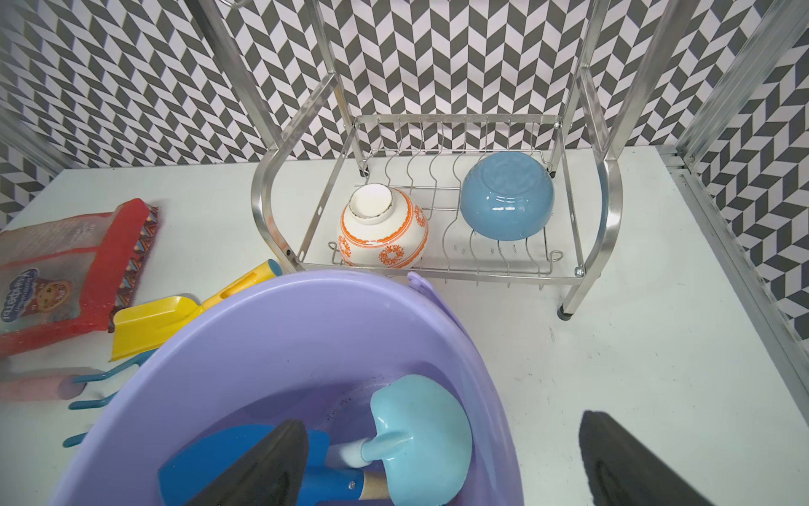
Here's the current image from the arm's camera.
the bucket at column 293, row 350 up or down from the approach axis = down
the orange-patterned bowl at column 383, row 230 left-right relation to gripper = left
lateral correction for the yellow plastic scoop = left by 35.1 centimetres
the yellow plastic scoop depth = 35.3 centimetres
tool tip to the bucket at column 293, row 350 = 14.7 centimetres
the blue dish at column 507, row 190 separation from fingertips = 26.4 centimetres
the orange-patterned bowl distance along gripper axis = 21.6 centimetres
